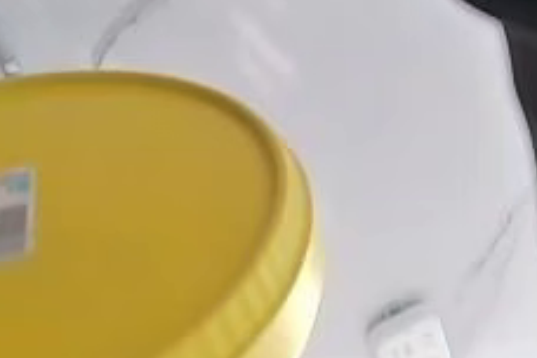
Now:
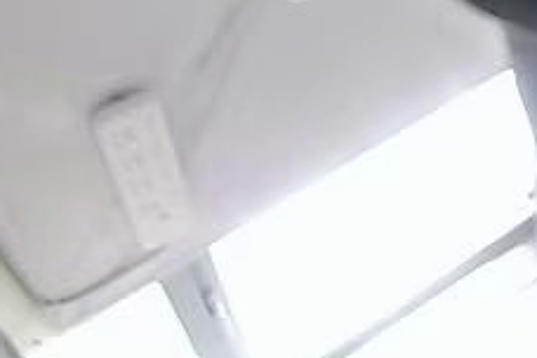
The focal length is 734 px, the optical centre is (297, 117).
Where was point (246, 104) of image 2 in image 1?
[522, 304]
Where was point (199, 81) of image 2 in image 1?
[474, 286]
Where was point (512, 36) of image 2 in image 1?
on the gripper
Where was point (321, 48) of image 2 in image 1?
out of view
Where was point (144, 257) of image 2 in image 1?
out of view
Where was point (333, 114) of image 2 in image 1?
out of view
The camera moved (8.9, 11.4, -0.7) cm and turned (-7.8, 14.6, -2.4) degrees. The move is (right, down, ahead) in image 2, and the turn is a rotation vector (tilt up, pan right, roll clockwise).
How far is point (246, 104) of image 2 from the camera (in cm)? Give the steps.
In image 1: (522, 304)
Lens distortion: small
With the camera's turn undone = (522, 304) rotated by (7.8, -14.6, 2.4) degrees = (320, 199)
Disparity in y = 199 − 104 = 95 px
Pixels from centre = 199 − 117 = 82 px
Depth = (focal length × move down − pixels from centre × move ahead) ÷ disparity = (734 × 11.4 − 82 × (-0.7)) ÷ 95 = (8367.6 − (-57.4)) ÷ 95 = 8425 ÷ 95 = 88.7 cm
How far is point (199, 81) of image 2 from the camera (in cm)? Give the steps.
In image 1: (474, 286)
Lens distortion: small
With the camera's turn undone = (474, 286) rotated by (7.8, -14.6, 2.4) degrees = (277, 183)
Disparity in y = 183 − 81 = 102 px
Pixels from centre = 183 − 117 = 66 px
Depth = (focal length × move down − pixels from centre × move ahead) ÷ disparity = (734 × 11.4 − 66 × (-0.7)) ÷ 102 = (8367.6 − (-46.2)) ÷ 102 = 8413.8 ÷ 102 = 82.5 cm
